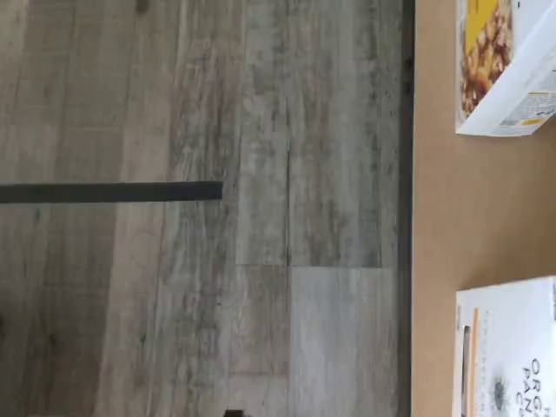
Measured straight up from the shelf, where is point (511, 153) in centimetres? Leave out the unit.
0.0
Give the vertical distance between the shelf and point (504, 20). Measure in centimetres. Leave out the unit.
12.5
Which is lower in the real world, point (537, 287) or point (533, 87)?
point (533, 87)
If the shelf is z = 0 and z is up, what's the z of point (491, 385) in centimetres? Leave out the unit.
10.0
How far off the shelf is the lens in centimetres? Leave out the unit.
41.2
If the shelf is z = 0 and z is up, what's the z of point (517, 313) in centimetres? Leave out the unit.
14.1
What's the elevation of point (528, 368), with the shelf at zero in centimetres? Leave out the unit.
15.6
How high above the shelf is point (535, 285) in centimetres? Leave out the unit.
16.4
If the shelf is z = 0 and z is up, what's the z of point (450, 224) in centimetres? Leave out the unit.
0.0
